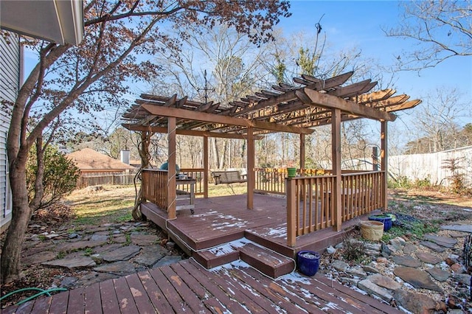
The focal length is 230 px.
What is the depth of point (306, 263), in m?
2.74
